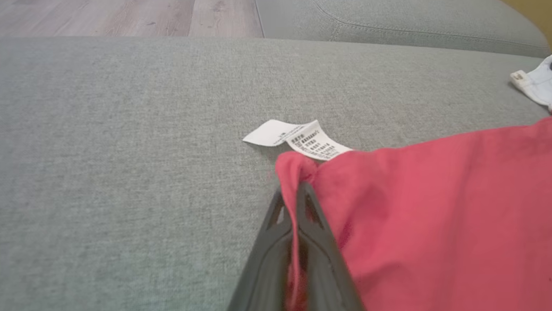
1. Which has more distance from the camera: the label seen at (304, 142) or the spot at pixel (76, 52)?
As for the spot at pixel (76, 52) and the label seen at (304, 142), the farther away is the spot at pixel (76, 52).
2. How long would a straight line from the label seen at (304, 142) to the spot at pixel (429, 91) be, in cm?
The distance of the label seen at (304, 142) from the spot at pixel (429, 91) is about 12.7 centimeters.
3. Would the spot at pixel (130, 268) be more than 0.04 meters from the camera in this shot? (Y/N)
Y
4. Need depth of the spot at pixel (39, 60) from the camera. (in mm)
Measured from the camera, the spot at pixel (39, 60) is 190 millimeters away.
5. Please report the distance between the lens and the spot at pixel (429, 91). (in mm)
The spot at pixel (429, 91) has a depth from the camera of 197 millimeters.
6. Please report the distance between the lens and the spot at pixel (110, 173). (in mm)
Looking through the camera, the spot at pixel (110, 173) is about 124 millimeters away.
